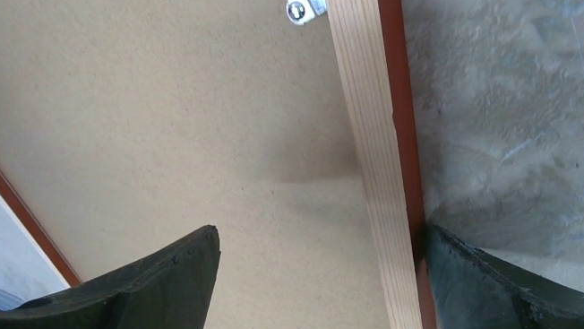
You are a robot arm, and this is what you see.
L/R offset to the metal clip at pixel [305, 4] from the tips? 4 millimeters to the left, approximately.
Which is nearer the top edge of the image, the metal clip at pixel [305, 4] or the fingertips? The metal clip at pixel [305, 4] is closer to the top edge than the fingertips.
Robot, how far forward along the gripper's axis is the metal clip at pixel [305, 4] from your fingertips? Around 34 millimeters forward.
